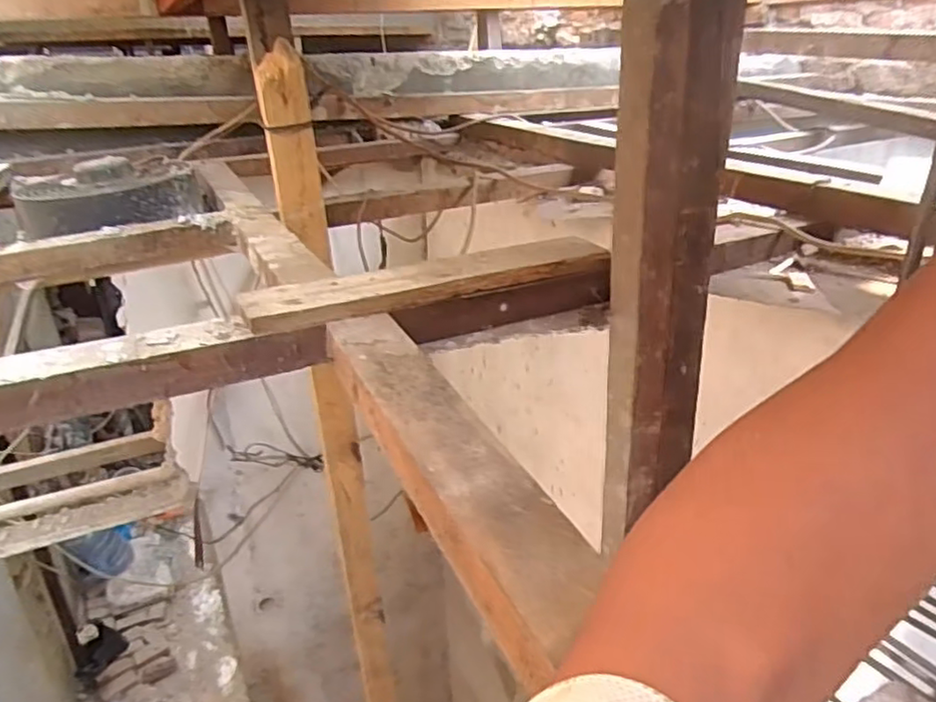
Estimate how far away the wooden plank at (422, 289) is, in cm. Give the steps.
Edges: (242, 316), (609, 253)
True size ≈ 37.4 cm
Size in pixels = √((609 − 242)² + (316 − 253)²) = 372 px
Focal length ≈ 650 px
Depth = focal length × true size / size in pixels = 650 × 37.4 / 372 = 65.3 cm
